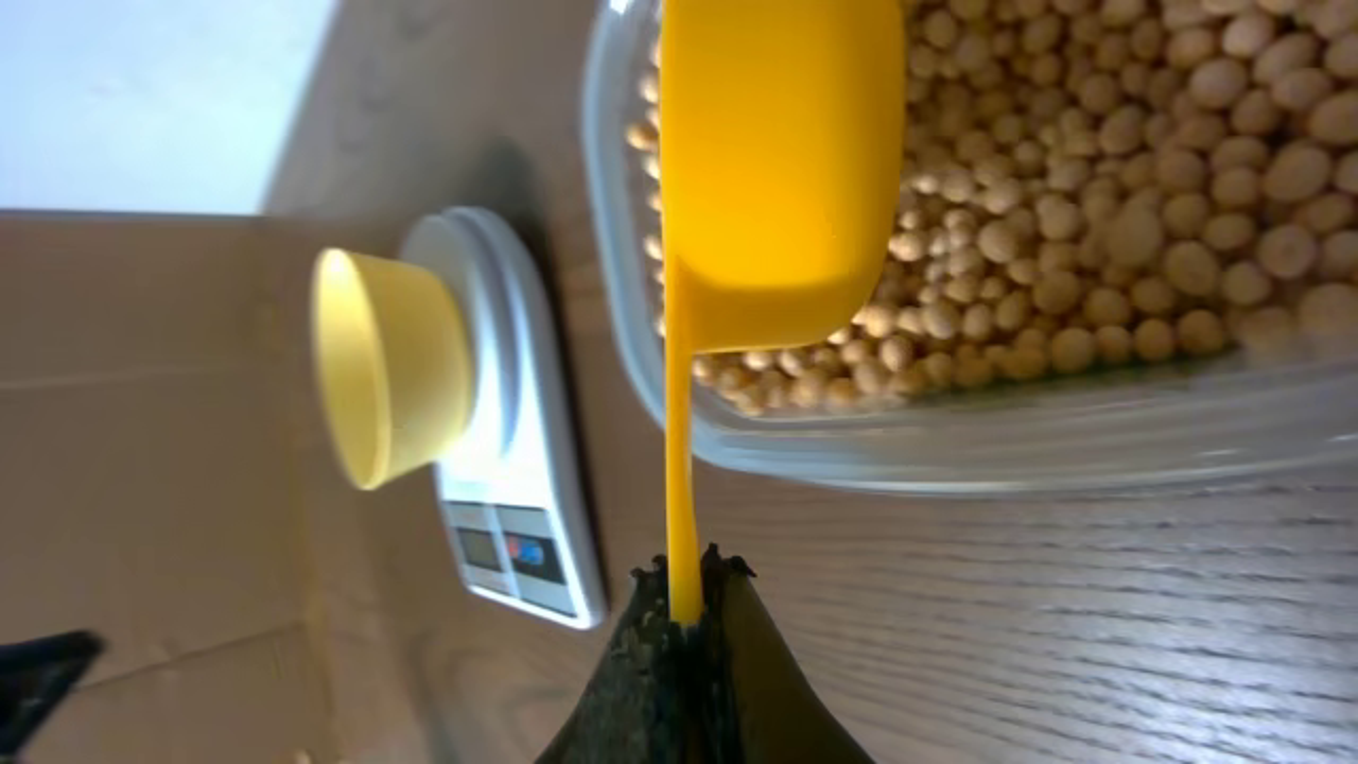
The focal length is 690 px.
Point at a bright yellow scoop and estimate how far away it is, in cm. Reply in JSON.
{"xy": [779, 66], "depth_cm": 8.9}
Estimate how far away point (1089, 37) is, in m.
0.114
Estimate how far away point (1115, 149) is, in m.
0.113
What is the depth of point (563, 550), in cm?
32.0
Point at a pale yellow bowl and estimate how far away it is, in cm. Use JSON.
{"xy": [389, 330], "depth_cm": 29.6}
